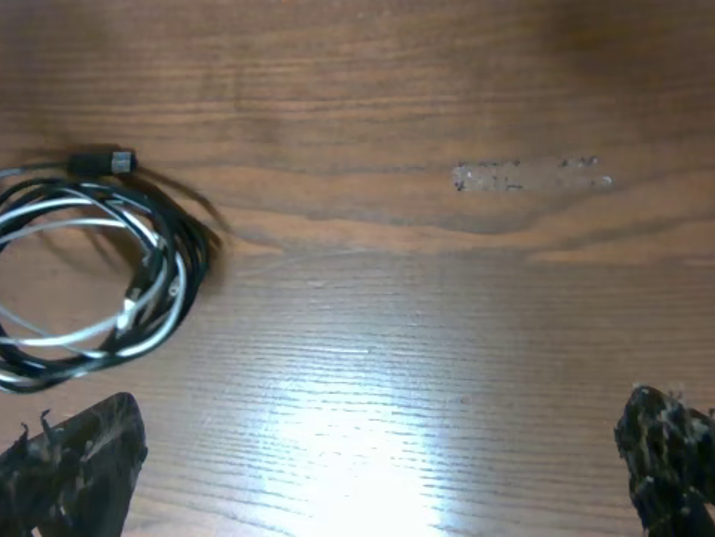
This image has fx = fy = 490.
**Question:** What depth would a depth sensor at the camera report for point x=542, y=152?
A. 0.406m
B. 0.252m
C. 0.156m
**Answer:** B

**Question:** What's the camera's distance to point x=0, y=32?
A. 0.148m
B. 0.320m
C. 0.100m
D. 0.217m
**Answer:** B

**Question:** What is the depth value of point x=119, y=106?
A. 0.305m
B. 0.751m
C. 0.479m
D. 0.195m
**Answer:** A

